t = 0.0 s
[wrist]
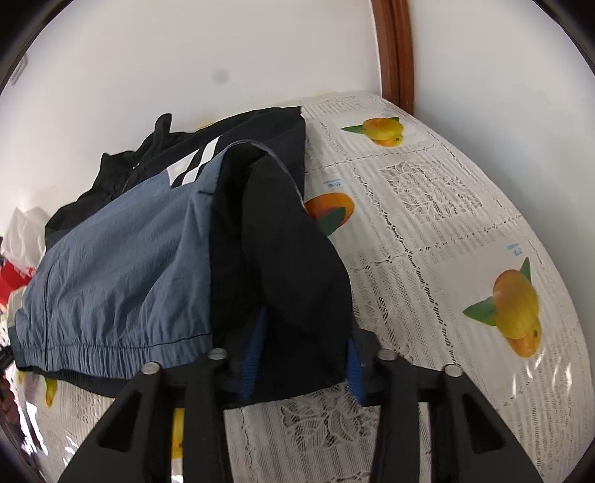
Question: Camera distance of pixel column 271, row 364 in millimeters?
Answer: 107

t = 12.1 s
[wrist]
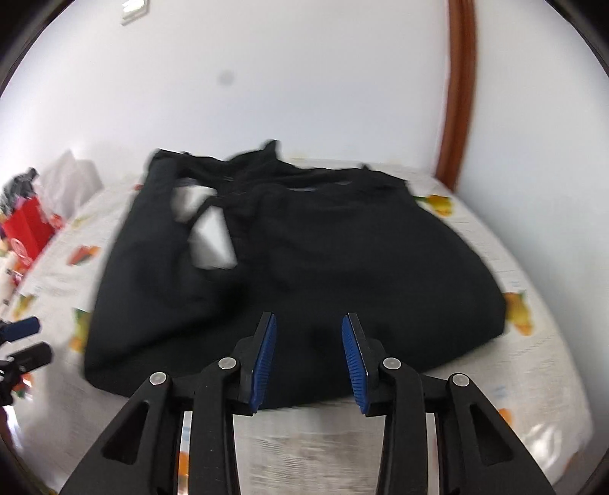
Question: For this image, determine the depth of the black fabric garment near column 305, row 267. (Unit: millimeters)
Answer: 194

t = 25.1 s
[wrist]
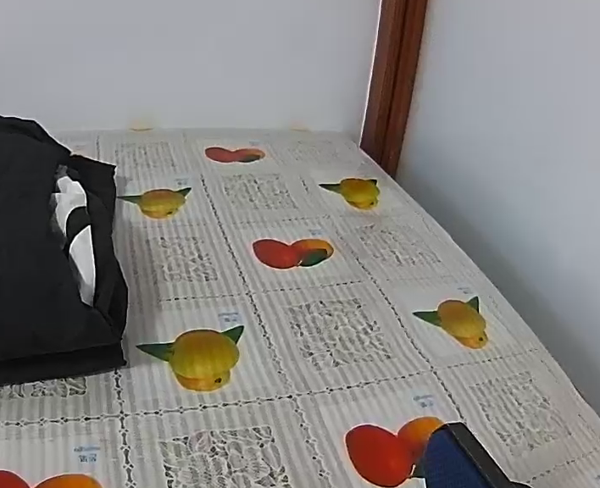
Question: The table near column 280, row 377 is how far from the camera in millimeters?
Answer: 373

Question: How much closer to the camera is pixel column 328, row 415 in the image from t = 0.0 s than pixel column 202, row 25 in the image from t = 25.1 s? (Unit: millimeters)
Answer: 587

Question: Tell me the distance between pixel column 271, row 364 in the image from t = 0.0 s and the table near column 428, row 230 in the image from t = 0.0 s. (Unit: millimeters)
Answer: 152

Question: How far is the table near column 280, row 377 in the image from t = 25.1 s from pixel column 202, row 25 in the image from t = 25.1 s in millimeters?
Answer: 530

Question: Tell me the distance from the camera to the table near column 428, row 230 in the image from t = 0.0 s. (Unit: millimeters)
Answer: 165

